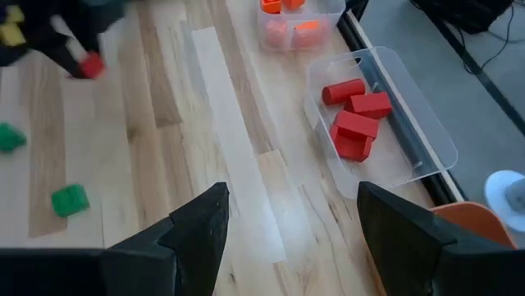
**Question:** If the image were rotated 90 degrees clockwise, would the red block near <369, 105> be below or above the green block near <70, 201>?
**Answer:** Below

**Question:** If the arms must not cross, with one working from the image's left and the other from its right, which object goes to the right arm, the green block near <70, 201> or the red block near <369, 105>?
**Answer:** The red block

